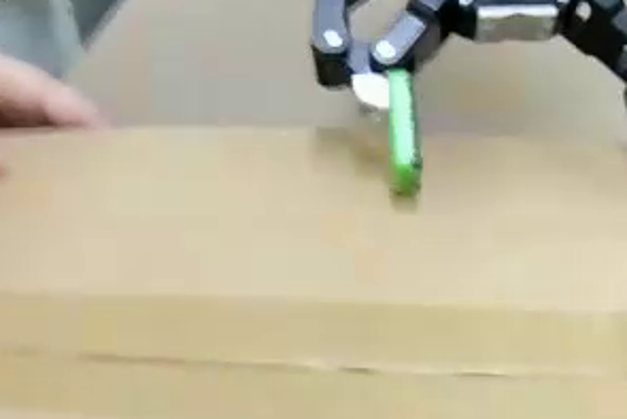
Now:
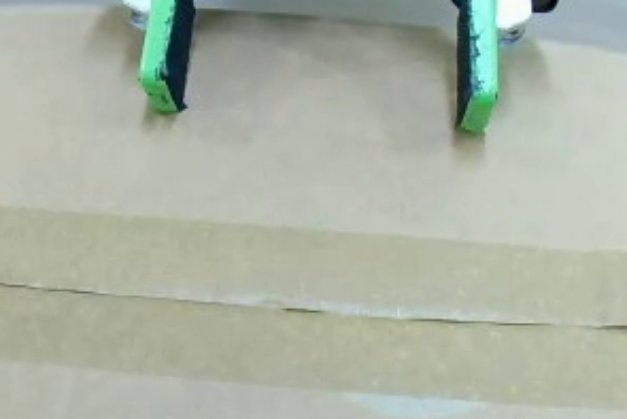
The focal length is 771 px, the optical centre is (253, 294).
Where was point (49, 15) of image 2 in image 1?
[148, 136]
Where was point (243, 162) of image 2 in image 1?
[318, 257]
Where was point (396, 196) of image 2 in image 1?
[449, 280]
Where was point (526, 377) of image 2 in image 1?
out of view
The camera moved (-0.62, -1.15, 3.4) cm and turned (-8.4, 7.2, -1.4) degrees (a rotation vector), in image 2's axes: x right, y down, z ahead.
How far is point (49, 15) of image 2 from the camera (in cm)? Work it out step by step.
Same point in image 1: (148, 136)
Lens distortion: too large to triangulate
Depth by eye ≈ 25.4 cm
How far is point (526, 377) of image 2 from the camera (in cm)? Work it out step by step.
Same point in image 1: out of view, so can't triangulate
Depth by eye ≈ 16.3 cm
